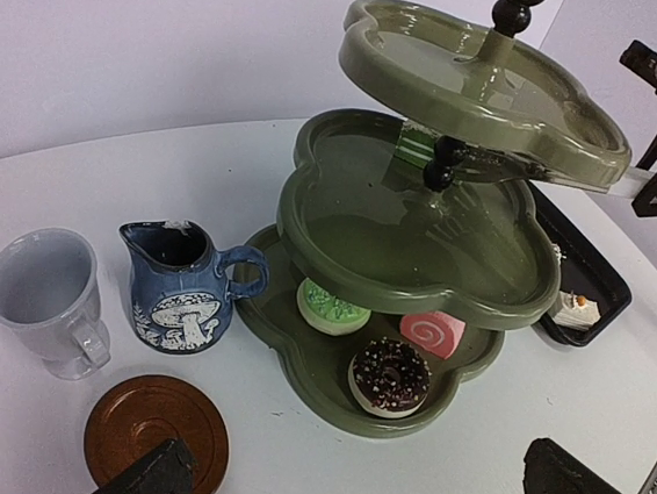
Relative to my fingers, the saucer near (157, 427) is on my left.
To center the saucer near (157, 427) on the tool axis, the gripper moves 15 cm left and 13 cm down.
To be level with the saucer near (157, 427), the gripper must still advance 11 cm.
